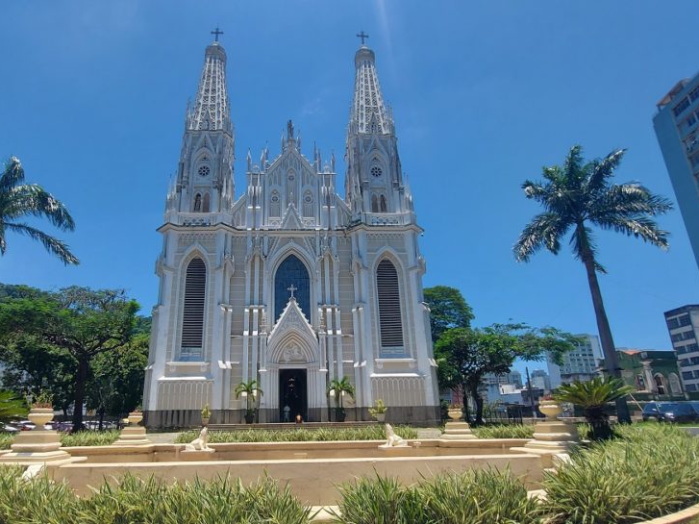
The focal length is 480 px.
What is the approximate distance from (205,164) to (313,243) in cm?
1014

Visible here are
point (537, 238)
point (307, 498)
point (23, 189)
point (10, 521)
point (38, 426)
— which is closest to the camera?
point (10, 521)

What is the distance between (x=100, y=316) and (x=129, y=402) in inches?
509

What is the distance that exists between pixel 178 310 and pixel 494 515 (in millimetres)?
26210

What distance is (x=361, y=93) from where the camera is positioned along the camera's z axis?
39.3 meters

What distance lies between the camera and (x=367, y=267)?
3106cm

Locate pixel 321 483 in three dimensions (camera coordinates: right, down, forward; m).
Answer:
(-0.42, 3.13, 6.76)

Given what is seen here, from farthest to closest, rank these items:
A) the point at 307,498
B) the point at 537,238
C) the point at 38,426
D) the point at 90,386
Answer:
the point at 90,386
the point at 537,238
the point at 38,426
the point at 307,498

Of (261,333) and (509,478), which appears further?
(261,333)

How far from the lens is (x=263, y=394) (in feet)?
89.3

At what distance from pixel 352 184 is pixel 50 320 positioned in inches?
868

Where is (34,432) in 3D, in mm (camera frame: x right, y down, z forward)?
(-5842, 3155, 8209)

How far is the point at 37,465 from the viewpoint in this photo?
7.38 meters

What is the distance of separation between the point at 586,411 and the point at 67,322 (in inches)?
1060

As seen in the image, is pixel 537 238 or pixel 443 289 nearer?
pixel 537 238

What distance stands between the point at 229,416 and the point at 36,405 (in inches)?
729

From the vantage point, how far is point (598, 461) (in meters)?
6.81

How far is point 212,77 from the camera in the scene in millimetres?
36926

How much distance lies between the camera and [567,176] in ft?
78.0

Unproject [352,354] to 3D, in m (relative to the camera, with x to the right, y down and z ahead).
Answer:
(0.07, 5.63, 29.34)

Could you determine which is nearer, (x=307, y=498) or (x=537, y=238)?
(x=307, y=498)

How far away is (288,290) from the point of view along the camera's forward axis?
1208 inches

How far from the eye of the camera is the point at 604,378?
1407 cm
